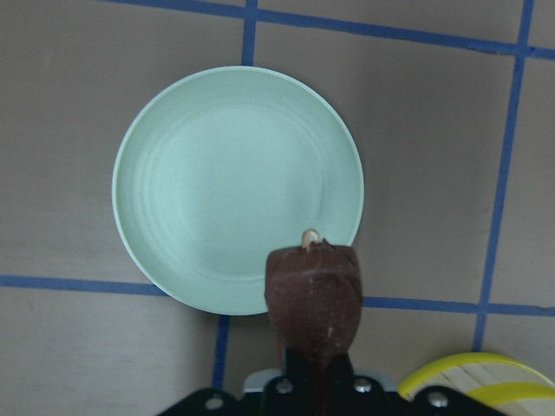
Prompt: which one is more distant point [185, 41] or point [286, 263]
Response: point [185, 41]

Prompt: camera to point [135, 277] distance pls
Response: about 343mm

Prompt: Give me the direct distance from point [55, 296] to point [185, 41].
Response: about 239mm

